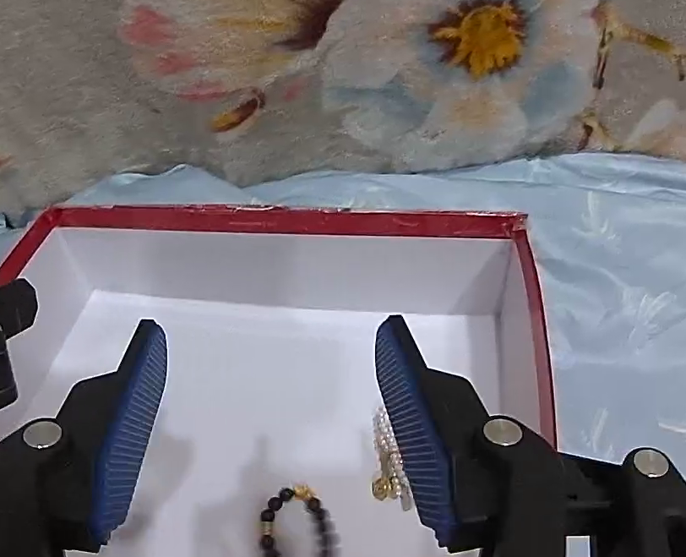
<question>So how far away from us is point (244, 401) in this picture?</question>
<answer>Point (244, 401) lies at roughly 32.3 cm from the camera.</answer>
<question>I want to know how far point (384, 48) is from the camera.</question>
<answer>Relative to the camera, point (384, 48) sits at a depth of 34.2 cm.</answer>
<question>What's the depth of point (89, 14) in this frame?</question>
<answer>Point (89, 14) appears at a camera distance of 30.9 cm.</answer>
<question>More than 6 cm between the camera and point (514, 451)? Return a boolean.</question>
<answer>true</answer>
